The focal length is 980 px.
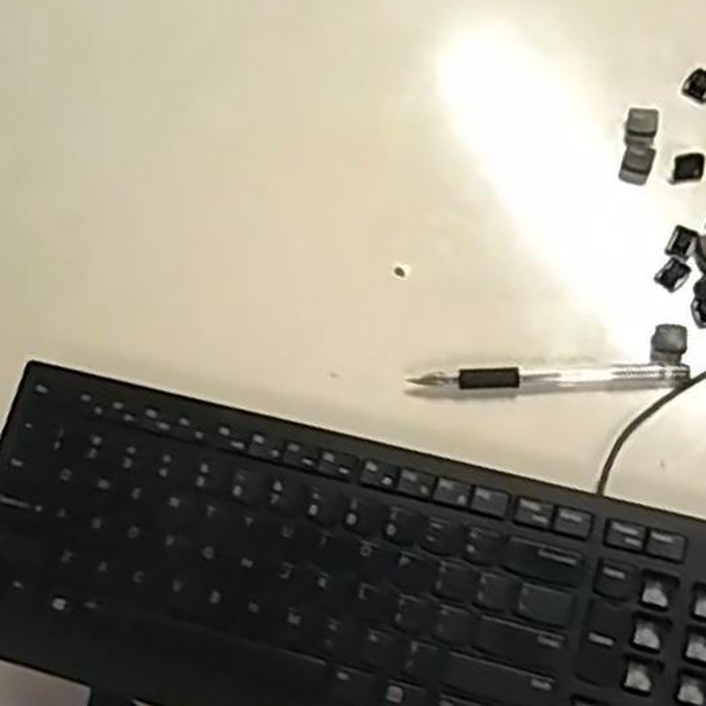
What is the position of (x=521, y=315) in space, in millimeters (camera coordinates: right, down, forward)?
(86, -18, 506)

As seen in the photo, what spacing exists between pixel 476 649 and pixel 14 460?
24.3 cm

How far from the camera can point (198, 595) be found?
0.447m

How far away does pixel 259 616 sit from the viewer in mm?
441

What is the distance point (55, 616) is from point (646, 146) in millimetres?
384

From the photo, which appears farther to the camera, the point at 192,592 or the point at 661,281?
the point at 661,281

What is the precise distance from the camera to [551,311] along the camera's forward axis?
19.83 inches

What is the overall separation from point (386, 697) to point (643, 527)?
13.9cm

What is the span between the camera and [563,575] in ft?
1.427

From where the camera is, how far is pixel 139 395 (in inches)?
19.10

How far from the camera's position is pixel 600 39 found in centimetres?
56.7

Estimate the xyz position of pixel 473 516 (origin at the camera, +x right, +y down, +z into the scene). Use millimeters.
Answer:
(56, 76, 449)

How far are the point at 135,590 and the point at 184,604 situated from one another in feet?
0.082

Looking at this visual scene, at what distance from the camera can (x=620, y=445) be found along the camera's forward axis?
0.472 metres

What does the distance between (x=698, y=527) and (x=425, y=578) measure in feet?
0.415

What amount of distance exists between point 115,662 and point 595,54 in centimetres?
41.2

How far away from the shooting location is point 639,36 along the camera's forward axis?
1.857ft

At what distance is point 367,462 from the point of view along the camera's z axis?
462mm

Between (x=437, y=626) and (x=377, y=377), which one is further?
(x=377, y=377)

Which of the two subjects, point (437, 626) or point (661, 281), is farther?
point (661, 281)

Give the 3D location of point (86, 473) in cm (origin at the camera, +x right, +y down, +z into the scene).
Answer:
(-13.1, 6.0, 47.6)
